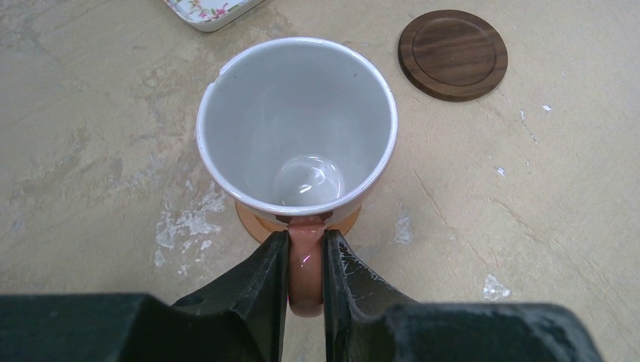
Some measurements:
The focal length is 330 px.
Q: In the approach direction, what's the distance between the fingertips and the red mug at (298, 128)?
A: 6.4 centimetres along the approach axis.
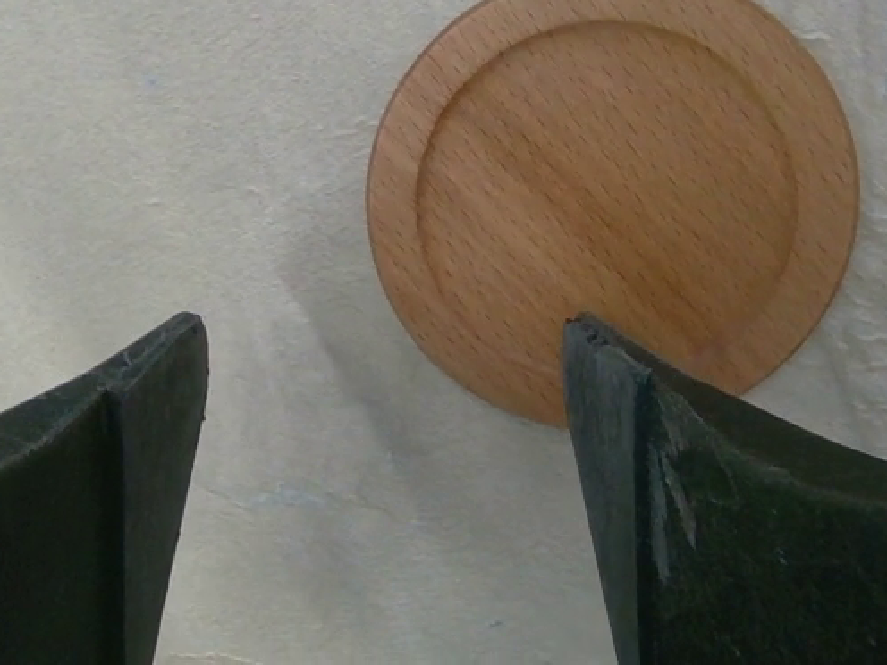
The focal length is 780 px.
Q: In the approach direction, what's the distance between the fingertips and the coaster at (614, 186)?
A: 1.8 centimetres along the approach axis.
